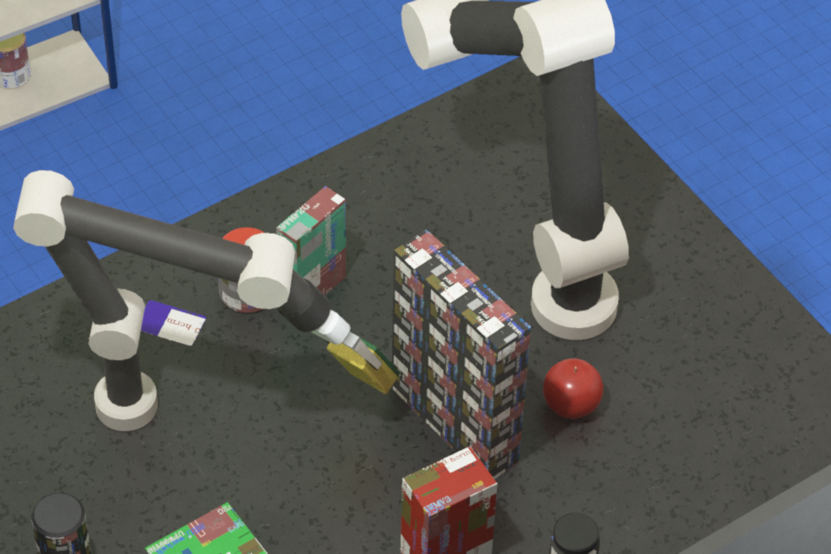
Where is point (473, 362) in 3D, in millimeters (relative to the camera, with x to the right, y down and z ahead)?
(73, 107, 3187)

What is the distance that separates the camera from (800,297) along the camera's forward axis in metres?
4.61

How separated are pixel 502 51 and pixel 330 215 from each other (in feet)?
1.10

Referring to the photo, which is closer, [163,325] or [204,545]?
[204,545]

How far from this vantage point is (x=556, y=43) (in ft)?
10.44

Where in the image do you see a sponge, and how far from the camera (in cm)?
[363, 369], 323.7 cm

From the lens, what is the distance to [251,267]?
120.55 inches

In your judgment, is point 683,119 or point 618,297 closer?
point 618,297

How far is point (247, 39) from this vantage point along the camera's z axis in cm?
498.8

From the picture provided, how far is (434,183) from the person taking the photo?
12.027 ft

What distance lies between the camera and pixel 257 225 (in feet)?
11.84

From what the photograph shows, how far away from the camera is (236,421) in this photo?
11.143ft

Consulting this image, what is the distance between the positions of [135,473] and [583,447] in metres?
0.59

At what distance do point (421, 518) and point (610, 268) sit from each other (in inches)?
19.26

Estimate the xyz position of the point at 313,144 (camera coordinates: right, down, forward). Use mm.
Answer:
(-193, -252, 4820)

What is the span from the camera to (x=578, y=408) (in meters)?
3.37

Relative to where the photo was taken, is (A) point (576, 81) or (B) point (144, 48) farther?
(B) point (144, 48)

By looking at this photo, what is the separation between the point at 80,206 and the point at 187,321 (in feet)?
1.50
